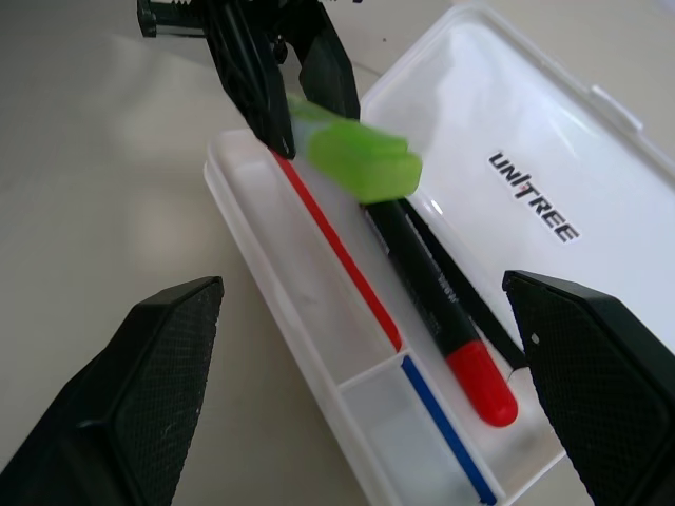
What's the length of the vector from the spot at (x=463, y=197) to the spot at (x=329, y=254)?
Options: 0.069 m | 0.137 m | 0.271 m
=> 0.069 m
camera to the spot at (x=548, y=127) distance pls
Options: 0.181 m | 0.392 m | 0.851 m
=> 0.181 m
What's the distance from my viewpoint to the spot at (x=271, y=186)?
Options: 0.983 m | 0.209 m | 0.453 m
=> 0.209 m
